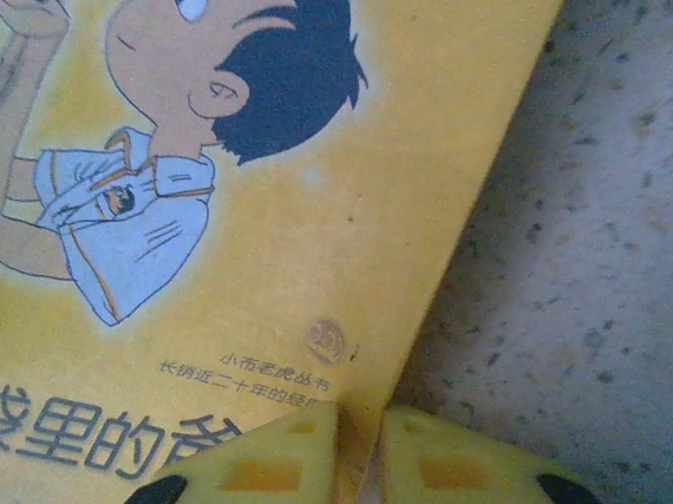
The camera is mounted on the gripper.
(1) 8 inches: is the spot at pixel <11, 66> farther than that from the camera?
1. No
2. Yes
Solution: 1. No
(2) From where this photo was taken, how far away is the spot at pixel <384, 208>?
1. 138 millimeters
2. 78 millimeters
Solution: 2. 78 millimeters
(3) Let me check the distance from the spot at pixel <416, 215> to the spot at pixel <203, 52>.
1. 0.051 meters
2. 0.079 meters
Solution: 1. 0.051 meters
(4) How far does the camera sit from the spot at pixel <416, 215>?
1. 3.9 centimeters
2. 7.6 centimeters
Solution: 2. 7.6 centimeters
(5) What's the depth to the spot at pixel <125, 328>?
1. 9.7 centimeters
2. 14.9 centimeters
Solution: 1. 9.7 centimeters
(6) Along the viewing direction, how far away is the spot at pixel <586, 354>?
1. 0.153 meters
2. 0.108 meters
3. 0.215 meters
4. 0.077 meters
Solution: 4. 0.077 meters
